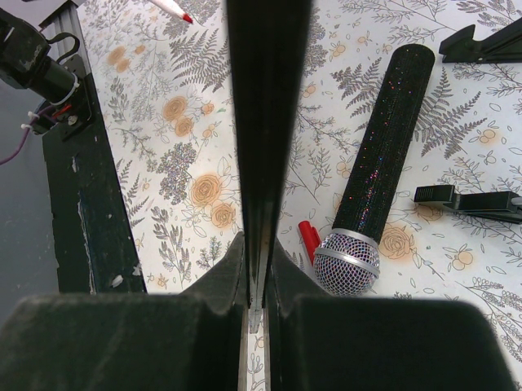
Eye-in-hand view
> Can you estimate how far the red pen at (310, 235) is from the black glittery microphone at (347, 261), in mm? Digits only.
63
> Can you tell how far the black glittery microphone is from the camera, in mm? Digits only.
228
